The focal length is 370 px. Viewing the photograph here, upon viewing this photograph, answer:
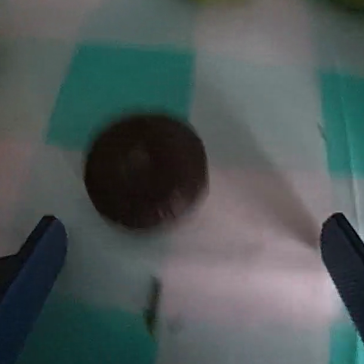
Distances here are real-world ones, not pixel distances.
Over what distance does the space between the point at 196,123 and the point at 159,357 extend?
0.279 ft

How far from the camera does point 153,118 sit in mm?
114

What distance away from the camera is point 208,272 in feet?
0.387

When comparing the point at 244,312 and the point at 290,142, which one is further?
the point at 290,142

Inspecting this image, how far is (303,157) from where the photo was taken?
0.134 metres

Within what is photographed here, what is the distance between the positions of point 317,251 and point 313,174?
0.030 m

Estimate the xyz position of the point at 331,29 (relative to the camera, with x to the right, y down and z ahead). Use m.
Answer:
(0.075, -0.074, 0.161)

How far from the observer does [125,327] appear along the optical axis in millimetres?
110

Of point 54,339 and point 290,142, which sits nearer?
point 54,339

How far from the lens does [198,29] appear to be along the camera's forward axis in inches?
6.24

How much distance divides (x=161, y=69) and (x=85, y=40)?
0.040m

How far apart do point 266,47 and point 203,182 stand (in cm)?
8.0

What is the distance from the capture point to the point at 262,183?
13.0 centimetres

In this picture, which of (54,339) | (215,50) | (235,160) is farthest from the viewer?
(215,50)

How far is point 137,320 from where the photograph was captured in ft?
0.366

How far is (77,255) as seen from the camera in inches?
4.69

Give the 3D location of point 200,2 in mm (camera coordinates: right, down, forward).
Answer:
(9, -88, 166)
